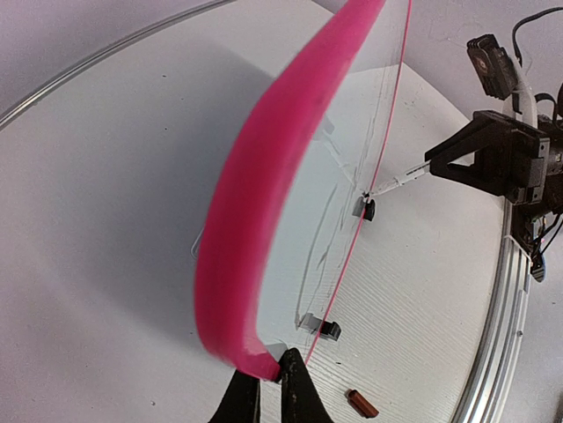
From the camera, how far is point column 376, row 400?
around 27.1 cm
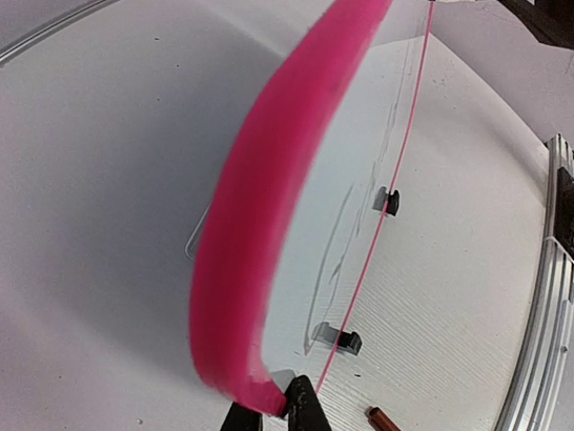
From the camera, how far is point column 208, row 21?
around 41.6 cm
